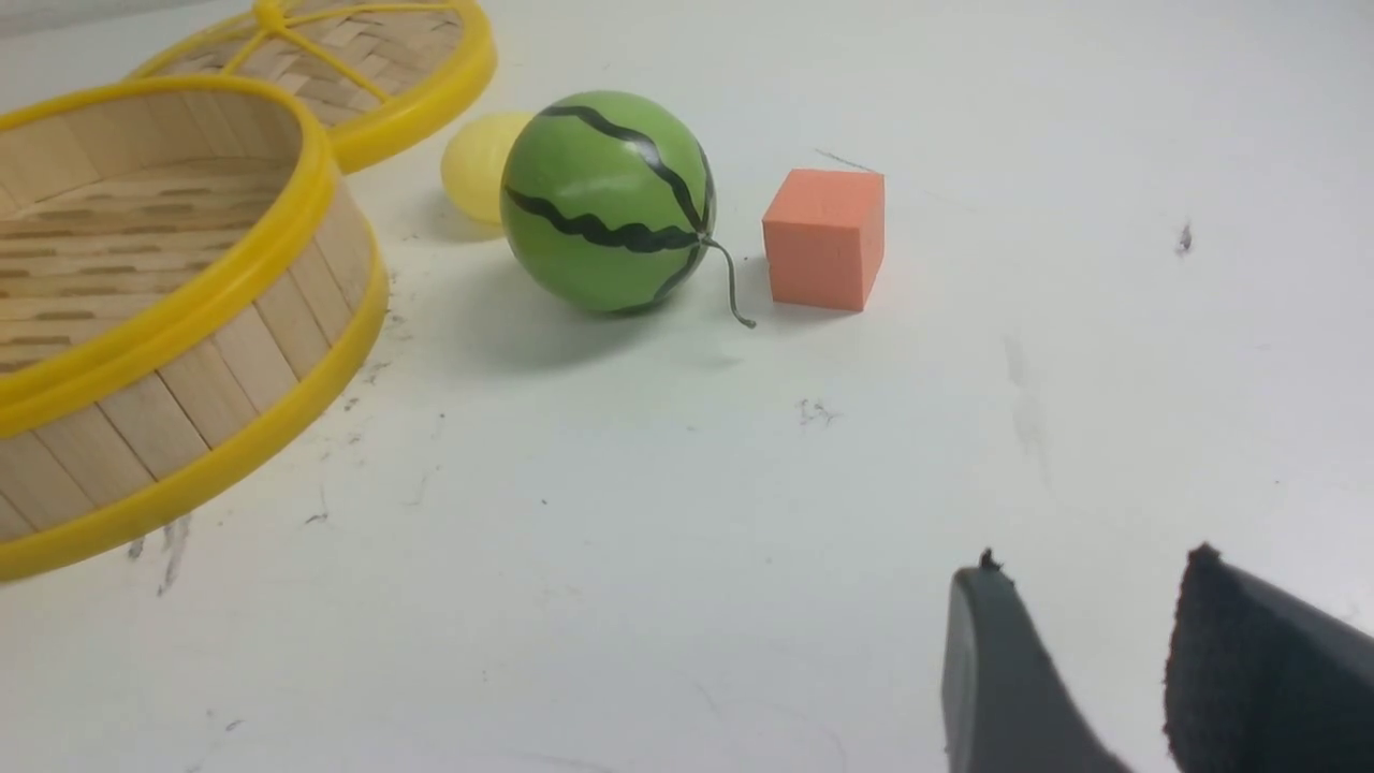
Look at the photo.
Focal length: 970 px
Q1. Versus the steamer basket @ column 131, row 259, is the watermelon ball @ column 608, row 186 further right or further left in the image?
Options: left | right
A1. right

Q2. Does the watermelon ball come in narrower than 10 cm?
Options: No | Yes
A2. Yes

